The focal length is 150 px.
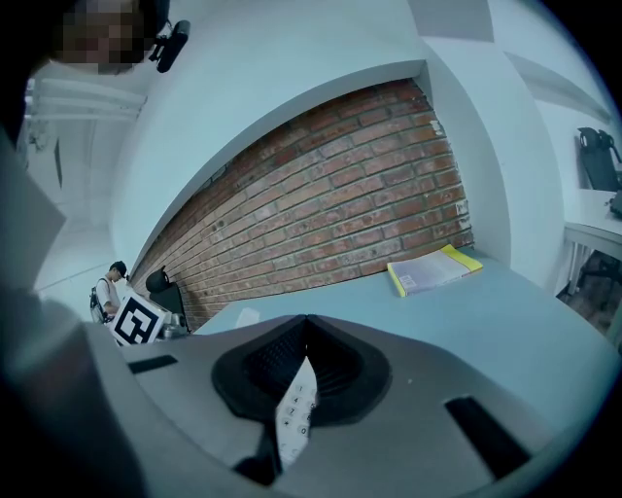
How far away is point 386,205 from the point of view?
0.471 meters

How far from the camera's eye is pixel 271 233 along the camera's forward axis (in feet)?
2.043

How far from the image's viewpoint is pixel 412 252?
1.571ft

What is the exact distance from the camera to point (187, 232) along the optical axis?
80.9 centimetres

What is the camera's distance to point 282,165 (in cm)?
53.8

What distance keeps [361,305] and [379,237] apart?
0.251 m

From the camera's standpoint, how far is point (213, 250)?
2.496ft

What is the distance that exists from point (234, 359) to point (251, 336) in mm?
21

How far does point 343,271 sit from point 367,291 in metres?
0.139

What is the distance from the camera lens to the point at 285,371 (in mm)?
73

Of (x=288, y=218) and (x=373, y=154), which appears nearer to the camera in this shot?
(x=373, y=154)

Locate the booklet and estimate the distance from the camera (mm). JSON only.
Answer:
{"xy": [432, 269], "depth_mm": 368}

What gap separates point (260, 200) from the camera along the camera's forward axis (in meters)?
0.600

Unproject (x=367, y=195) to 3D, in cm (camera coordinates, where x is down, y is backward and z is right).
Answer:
(-17.6, -48.1, 20.0)

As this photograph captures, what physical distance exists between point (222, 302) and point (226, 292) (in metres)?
0.121

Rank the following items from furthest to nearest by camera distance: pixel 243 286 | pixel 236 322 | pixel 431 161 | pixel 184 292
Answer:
pixel 184 292 > pixel 243 286 > pixel 236 322 > pixel 431 161

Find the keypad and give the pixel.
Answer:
(293, 413)

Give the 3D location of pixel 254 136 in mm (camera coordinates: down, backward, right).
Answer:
(-411, -462, -214)
